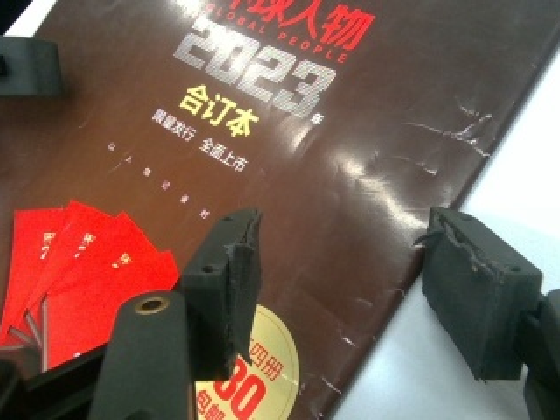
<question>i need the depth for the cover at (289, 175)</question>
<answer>Around 134 millimeters.</answer>
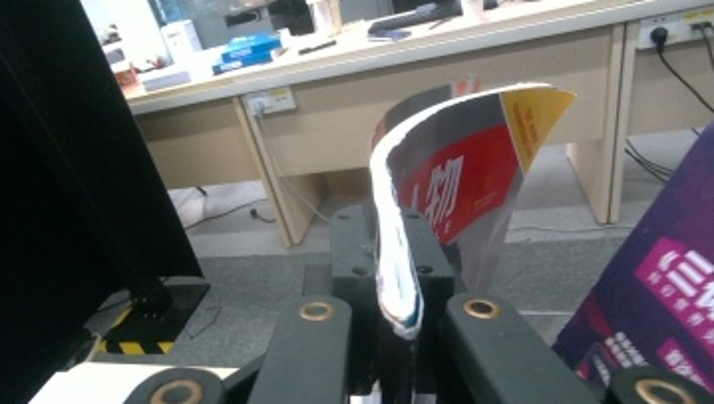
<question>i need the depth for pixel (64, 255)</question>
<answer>Around 1379 millimeters.</answer>
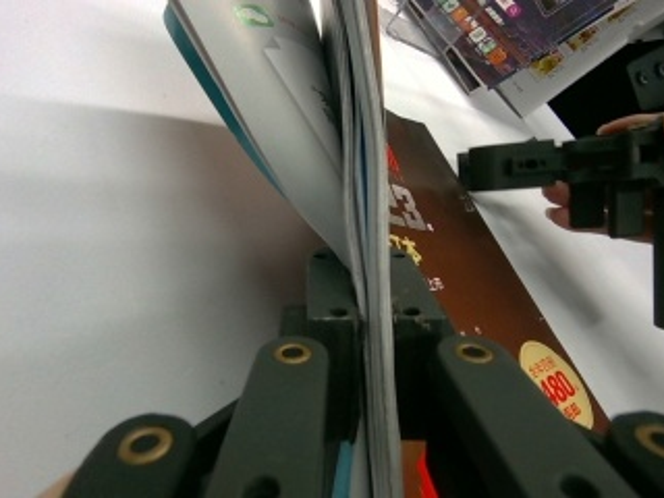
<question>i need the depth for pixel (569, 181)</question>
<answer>Around 251 millimeters.</answer>
